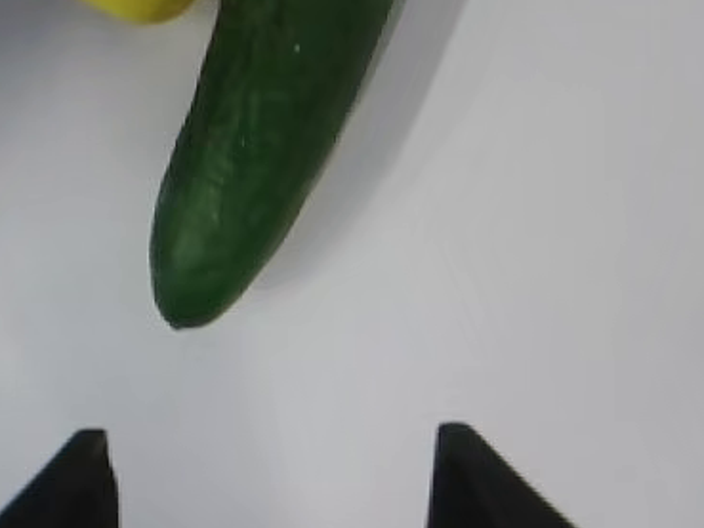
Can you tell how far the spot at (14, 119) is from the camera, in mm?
283 mm.
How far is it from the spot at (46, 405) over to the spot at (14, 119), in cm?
9.5 cm.
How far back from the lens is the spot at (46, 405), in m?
0.307 m.
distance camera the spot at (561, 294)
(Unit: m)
0.263 m.
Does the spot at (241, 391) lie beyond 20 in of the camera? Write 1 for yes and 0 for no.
0
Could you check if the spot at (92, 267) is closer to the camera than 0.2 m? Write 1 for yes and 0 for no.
0
